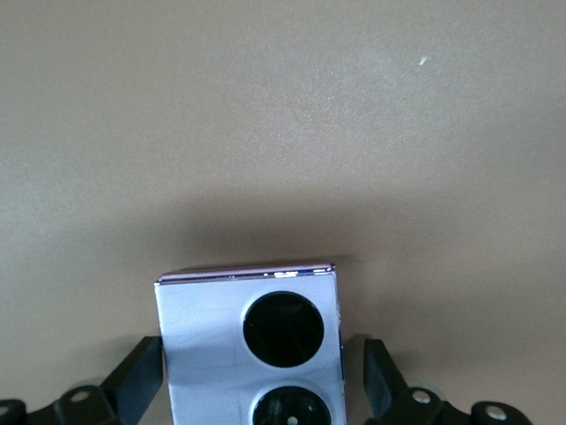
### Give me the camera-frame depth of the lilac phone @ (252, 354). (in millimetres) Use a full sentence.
The estimated depth of the lilac phone @ (252, 354) from the camera is 137mm.

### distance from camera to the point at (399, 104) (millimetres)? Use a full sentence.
The distance between the lens and the point at (399, 104) is 138mm.

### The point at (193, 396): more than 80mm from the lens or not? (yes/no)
Yes

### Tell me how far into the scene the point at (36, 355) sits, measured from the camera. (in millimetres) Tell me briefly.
From the lens, the point at (36, 355) is about 164mm away.

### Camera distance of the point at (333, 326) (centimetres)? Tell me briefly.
The camera is separated from the point at (333, 326) by 13.5cm.

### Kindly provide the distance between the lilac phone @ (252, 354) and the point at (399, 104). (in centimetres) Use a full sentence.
A string stretched from the lilac phone @ (252, 354) to the point at (399, 104) would measure 11.7cm.

